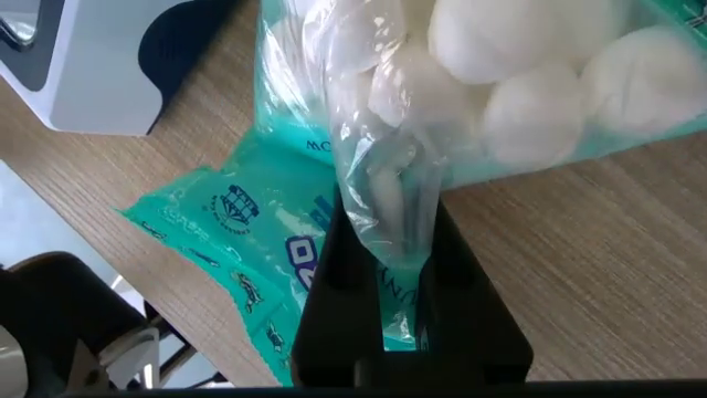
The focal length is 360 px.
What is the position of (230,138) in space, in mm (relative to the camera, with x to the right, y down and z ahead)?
(-55, -27, 160)

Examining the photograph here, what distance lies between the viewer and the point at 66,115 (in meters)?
0.134

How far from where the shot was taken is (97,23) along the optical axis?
4.57 inches

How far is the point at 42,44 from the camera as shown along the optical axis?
12.0 cm

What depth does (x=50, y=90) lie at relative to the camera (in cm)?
12.4

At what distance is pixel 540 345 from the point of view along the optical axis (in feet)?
0.428

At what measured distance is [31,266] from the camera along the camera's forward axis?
16.81 inches

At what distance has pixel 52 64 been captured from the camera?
0.120 meters

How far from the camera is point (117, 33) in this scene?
12.3cm

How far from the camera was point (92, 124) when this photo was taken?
0.474ft
